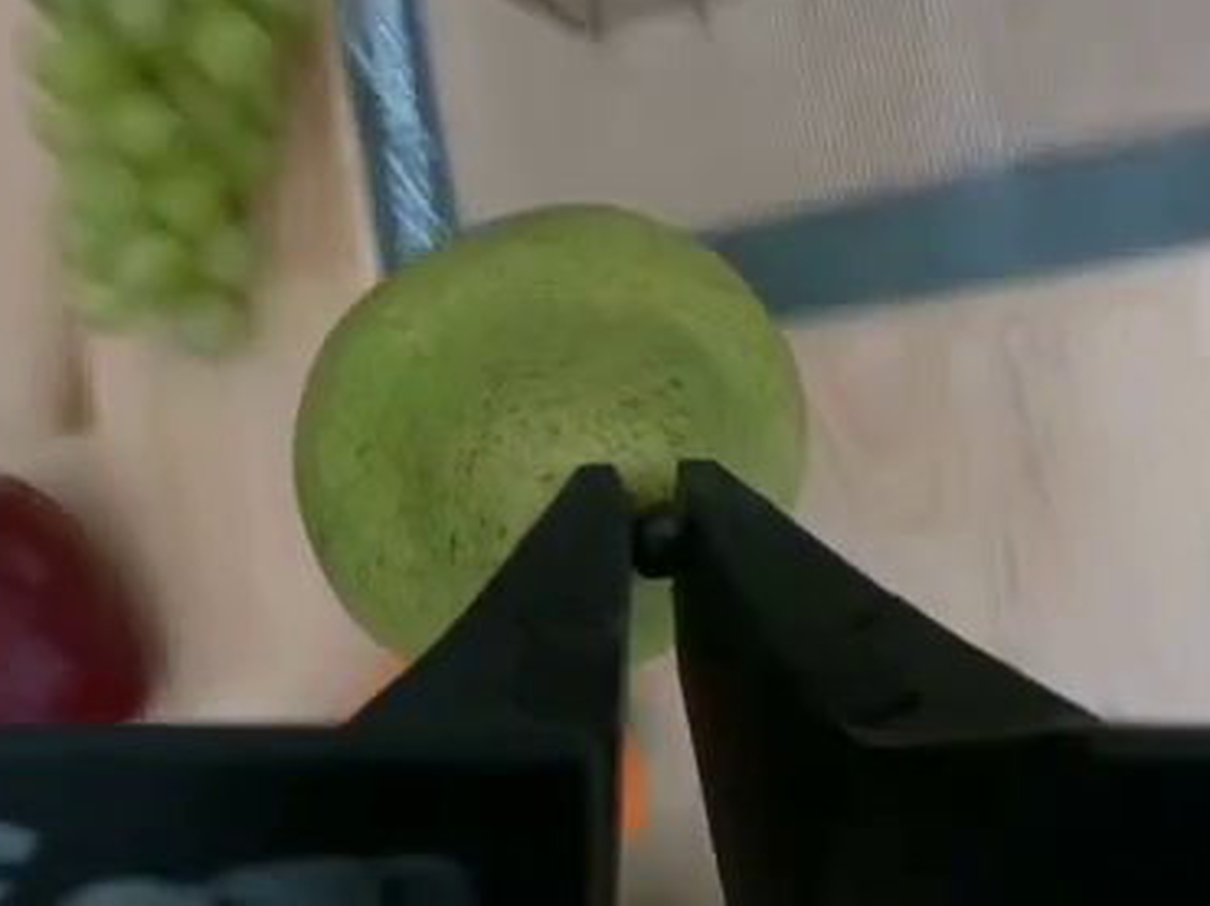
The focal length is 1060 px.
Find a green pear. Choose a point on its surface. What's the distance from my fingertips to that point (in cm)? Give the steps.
Where the fingertips would meet: at (638, 504), depth ≈ 10.9 cm
Green pear: at (534, 397), depth ≈ 13.5 cm
Forward = object depth - fingertip depth = 13.5 - 10.9 = 2.6 cm
Right of the fingertips ≈ -1.1 cm
Down from the fingertips ≈ -0.9 cm
Straight-line distance = √(forward² + right² + down²) = √(2.6² + (-1.1)² + (-0.9)²) = 3.0 cm
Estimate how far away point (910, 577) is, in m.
0.240
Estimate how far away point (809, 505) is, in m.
0.247
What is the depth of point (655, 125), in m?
0.259
